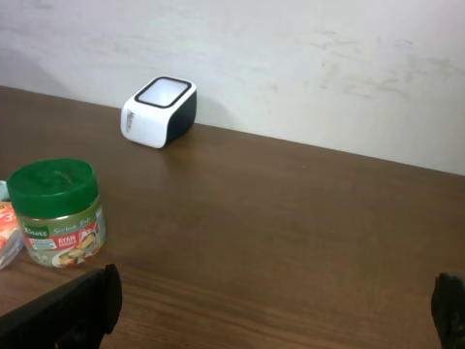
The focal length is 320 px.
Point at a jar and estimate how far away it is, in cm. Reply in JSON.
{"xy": [52, 184], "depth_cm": 26.7}
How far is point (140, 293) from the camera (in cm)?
28.3
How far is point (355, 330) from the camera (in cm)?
28.2
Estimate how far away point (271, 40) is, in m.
0.554
